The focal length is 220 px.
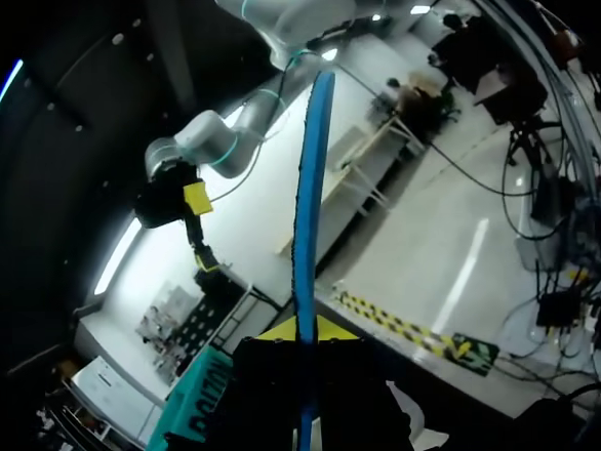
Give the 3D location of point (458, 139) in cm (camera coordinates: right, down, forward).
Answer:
(210.0, -118.4, 216.6)

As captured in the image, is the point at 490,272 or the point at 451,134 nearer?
the point at 490,272

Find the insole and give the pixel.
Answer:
(310, 231)

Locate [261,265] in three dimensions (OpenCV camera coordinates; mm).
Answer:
(-550, 559, 2940)

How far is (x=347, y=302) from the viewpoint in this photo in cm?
195.7

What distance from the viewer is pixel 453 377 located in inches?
23.34

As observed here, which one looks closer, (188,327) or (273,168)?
(188,327)

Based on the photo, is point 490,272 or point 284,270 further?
point 284,270

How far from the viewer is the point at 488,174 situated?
129.2 cm

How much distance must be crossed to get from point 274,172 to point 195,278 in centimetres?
184.6

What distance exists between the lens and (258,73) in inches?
118.17

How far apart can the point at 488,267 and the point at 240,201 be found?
9.578 feet

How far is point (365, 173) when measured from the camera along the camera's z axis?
3.496 meters

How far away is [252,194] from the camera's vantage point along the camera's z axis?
304.0cm

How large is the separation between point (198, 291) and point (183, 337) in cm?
71.4

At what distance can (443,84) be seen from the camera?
11.807 ft

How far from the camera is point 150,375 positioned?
2.201 metres

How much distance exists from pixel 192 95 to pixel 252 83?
3.947 feet
